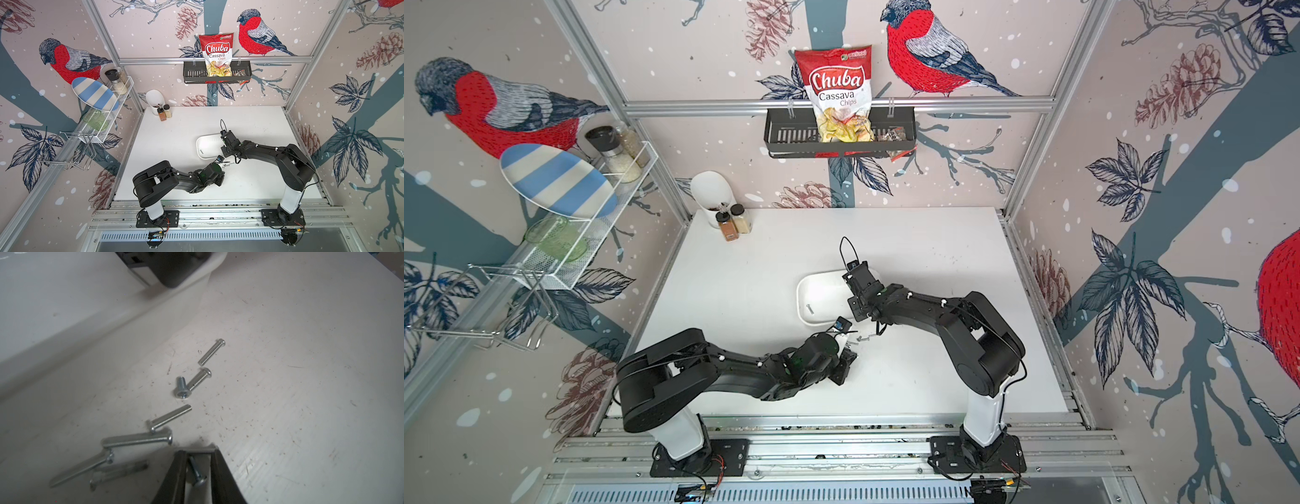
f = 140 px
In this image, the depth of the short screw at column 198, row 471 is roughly 9.7cm.
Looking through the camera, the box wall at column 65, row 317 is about 11.4cm away.
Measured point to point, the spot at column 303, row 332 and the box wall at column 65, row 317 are 24.3cm apart.
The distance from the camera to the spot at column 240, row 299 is 16.9cm.
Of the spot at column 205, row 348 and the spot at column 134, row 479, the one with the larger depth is the spot at column 205, row 348.
